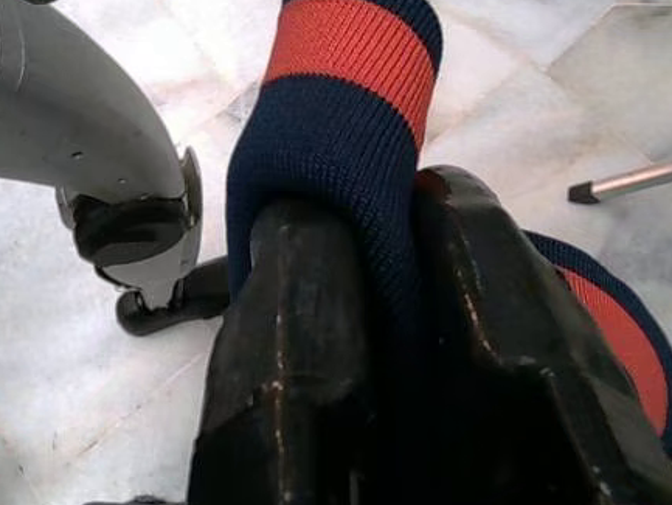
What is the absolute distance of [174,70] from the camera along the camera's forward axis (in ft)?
2.937

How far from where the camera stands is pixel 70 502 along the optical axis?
2.328 feet

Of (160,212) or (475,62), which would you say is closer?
(160,212)

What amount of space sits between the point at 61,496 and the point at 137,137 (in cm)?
53.0

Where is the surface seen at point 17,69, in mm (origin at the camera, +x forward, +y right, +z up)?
(273, -141, 81)

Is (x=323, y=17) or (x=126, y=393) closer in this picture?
(x=323, y=17)

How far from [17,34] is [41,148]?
61 millimetres

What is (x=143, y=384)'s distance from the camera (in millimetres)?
754

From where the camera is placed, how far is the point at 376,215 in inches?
2.73

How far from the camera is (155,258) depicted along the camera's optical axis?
0.485 metres

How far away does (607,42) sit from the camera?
35.73 inches

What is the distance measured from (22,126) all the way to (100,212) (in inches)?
4.71

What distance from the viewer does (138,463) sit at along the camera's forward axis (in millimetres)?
723

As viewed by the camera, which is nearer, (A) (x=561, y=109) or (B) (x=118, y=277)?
(B) (x=118, y=277)

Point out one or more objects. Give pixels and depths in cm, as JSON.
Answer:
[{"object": "navy-and-red garment", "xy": [353, 98], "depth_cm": 7.5}]

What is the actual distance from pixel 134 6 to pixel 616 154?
0.732m

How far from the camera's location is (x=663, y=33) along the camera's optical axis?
2.989ft

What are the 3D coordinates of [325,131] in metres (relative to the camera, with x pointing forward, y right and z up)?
(0.072, -0.001, 0.014)
